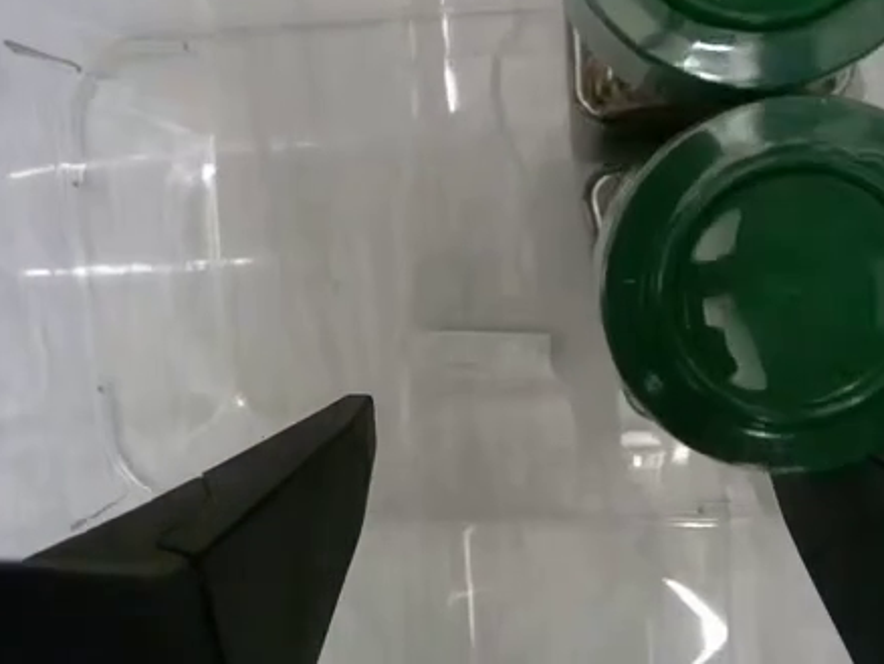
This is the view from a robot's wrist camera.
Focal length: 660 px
**wrist camera: gripper needs up or down to point at the green lid at (796, 283)? Tell me briefly.**
Looks like up.

**What depth would a depth sensor at the camera report for the green lid at (796, 283)? Report lengths in centimetres. Answer in a sentence.**
I'd say 6.9 centimetres.

**What left-right shift would put the TCP in line with the green lid at (796, 283)? Report lengths in centimetres. Answer in a sentence.**
My estimate is 2.0 centimetres to the right.

